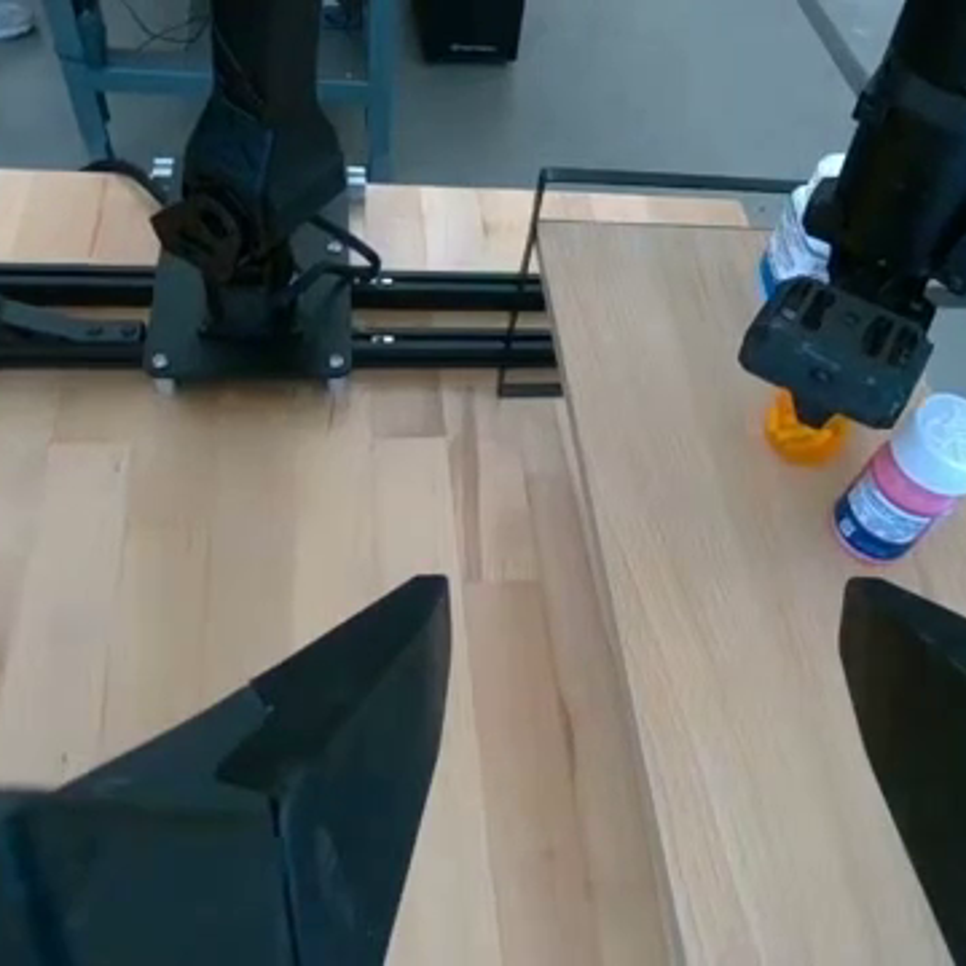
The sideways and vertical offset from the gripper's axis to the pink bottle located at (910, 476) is 13 centimetres to the right and 7 centimetres down.
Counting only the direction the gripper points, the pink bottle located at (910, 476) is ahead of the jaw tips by 23 centimetres.
